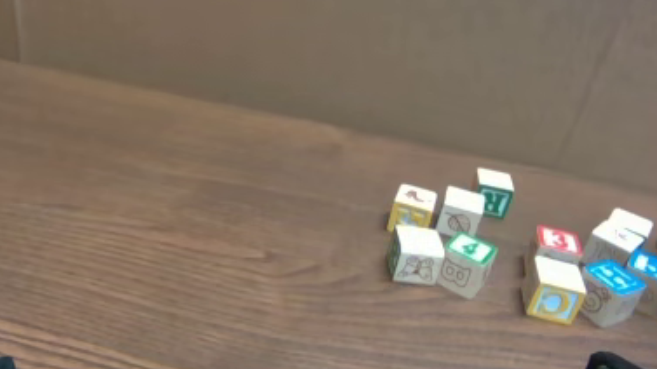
**Question:** How wide does the hand have to open to take the small cube at 417,253? No need to be exact.
**Answer:** I'd say 4 centimetres.

**Question:** Which sits further from the lens, the teal-marked cube at 494,181 or the small cube at 417,253?
**Answer:** That would be the teal-marked cube.

